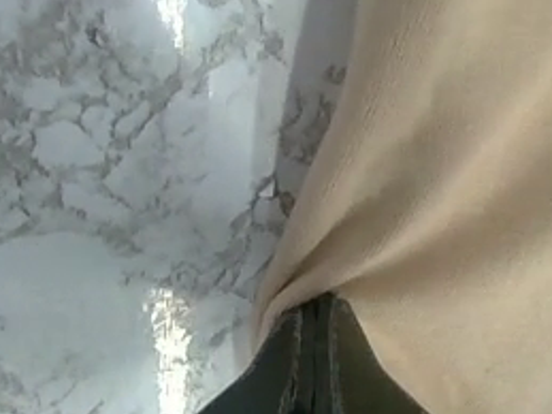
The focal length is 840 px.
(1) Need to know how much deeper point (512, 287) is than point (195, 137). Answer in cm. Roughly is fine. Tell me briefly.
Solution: Measured from the camera, point (512, 287) sits behind point (195, 137) by 5 cm.
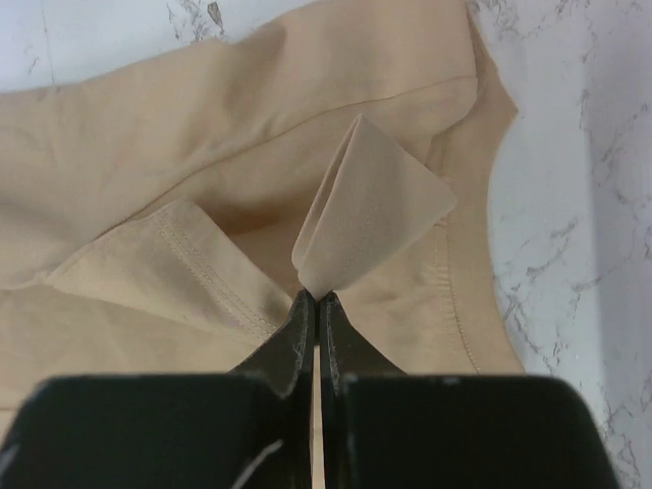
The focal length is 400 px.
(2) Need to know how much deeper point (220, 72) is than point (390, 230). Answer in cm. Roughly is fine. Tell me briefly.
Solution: Measured from the camera, point (220, 72) sits behind point (390, 230) by 6 cm.
